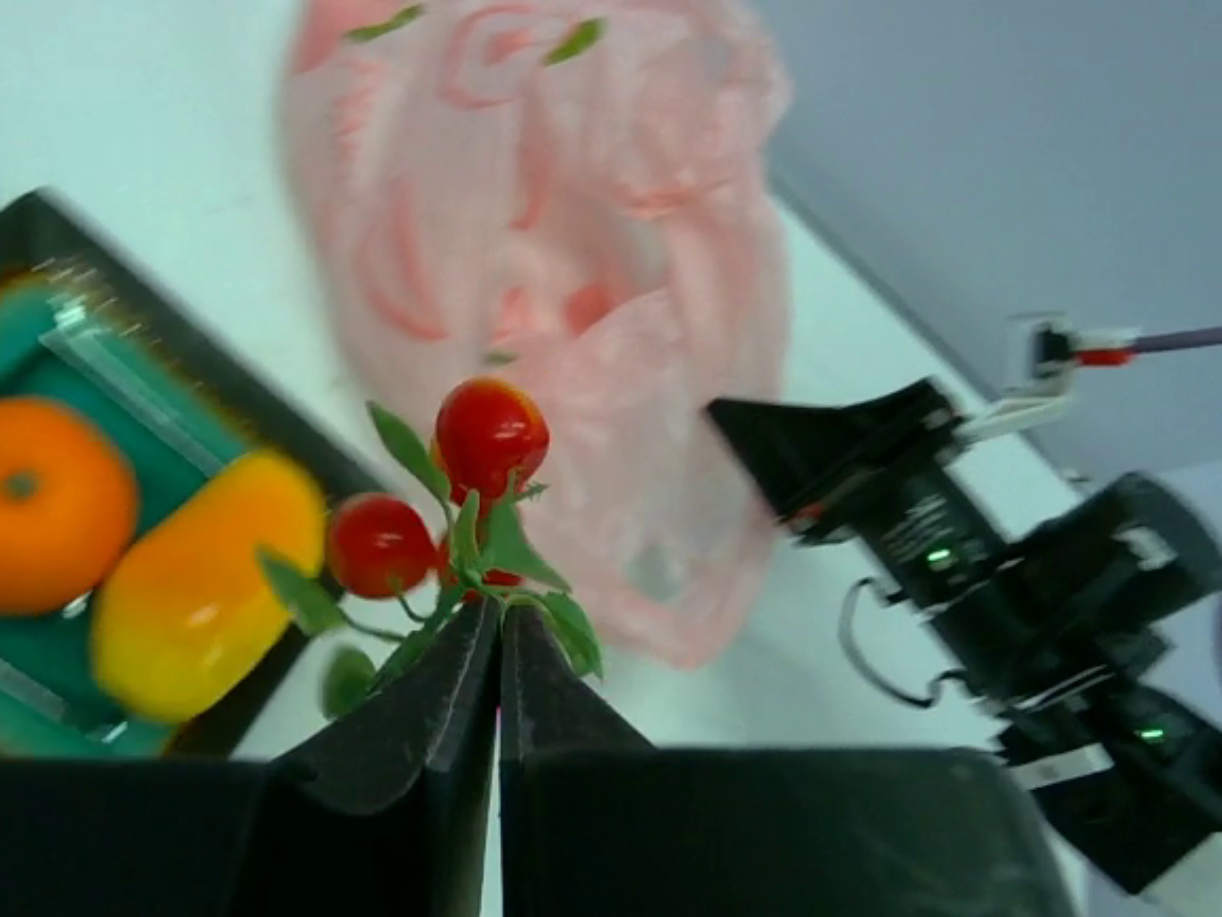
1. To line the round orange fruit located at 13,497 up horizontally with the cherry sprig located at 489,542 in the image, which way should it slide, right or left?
right
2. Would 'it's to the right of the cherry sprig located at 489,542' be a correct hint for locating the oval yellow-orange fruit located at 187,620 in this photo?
no
